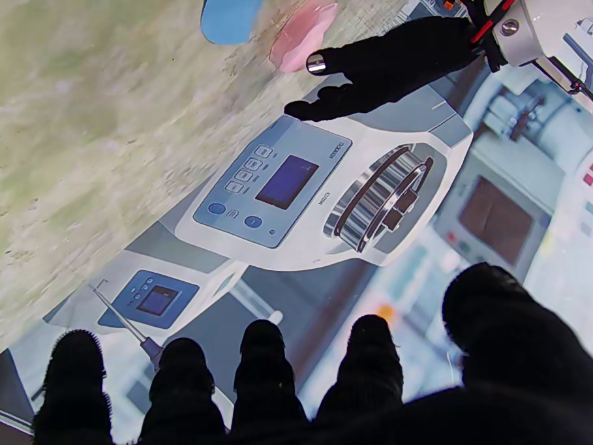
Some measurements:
**How much distance separates the camera from the surface at [50, 66]? [mm] Roughly is fine.**
156

**At what distance from the camera does the surface at [57, 322] appear? [mm] Roughly is fine.**
498

**distance camera the surface at [405, 152]
[mm] Roughly is fine.**
848

**Would you say the surface at [585, 216] is behind the surface at [187, 225], depth-wise, from the camera's view? True or false?**
true

**Please tell me the depth of the surface at [420, 8] as seen from the camera. [mm] Roughly is fine.**
1072

